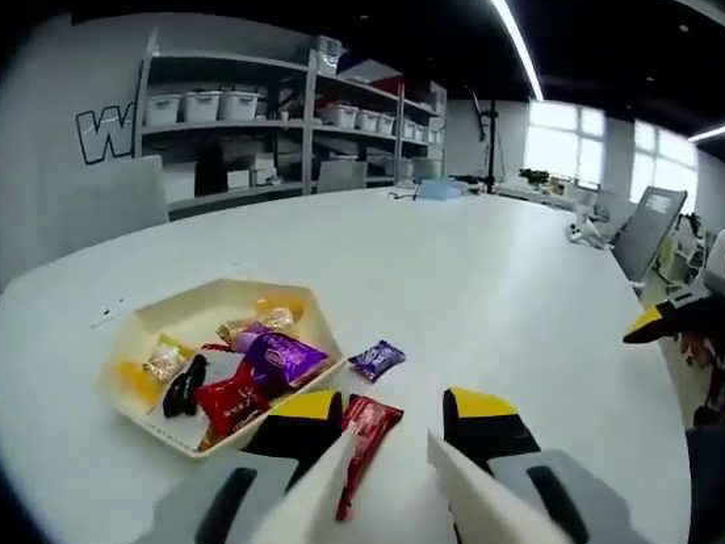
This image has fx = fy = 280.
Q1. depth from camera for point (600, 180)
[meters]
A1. 3.49 m

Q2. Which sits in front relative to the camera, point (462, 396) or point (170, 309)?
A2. point (462, 396)

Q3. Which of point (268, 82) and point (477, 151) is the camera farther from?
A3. point (477, 151)

